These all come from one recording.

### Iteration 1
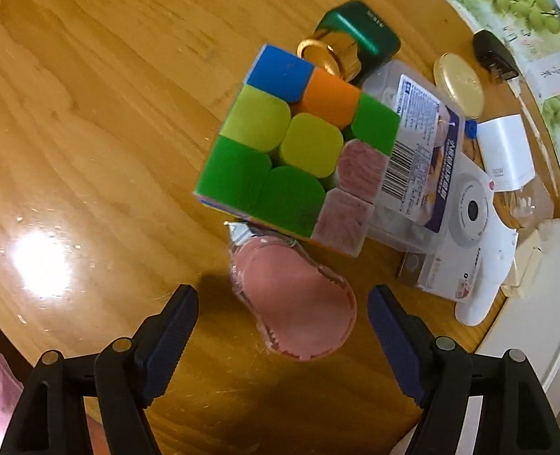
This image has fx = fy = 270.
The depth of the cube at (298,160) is 78 mm.
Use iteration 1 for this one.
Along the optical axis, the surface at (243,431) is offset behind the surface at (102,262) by 21 mm.

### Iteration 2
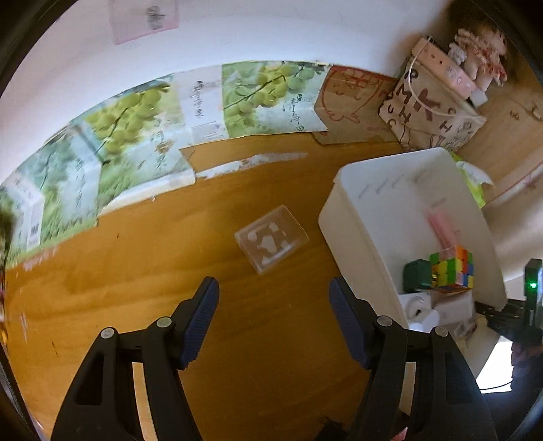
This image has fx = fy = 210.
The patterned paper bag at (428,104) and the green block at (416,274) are 275 mm apart.
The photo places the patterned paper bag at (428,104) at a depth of 229 mm.
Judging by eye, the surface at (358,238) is 169 mm from the camera.
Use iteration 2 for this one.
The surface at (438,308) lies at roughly 195 mm from the camera.
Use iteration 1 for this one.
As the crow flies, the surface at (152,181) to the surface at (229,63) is 72 mm.
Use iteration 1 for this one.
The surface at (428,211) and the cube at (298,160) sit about 75 mm from each other.
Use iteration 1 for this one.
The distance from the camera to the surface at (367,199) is 83 mm.
